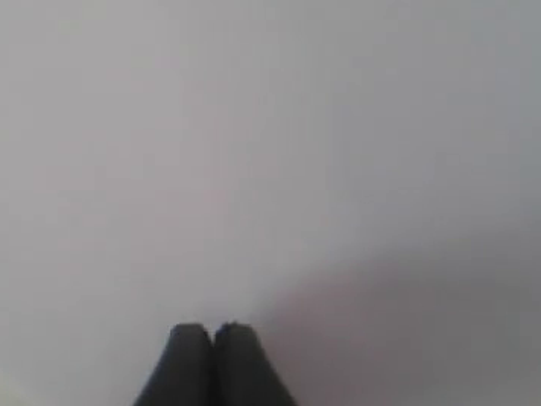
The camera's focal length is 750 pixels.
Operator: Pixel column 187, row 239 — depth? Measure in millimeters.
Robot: About 134 millimeters from the camera.
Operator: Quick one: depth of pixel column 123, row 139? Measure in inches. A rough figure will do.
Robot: Depth: 5 inches.
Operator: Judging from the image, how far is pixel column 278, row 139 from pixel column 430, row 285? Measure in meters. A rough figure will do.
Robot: 0.04 meters
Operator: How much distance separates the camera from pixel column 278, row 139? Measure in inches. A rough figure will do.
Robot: Roughly 5 inches.
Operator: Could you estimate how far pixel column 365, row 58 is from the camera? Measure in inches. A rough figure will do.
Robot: The camera is 6 inches from pixel column 365, row 58.
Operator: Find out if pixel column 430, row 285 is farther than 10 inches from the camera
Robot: No
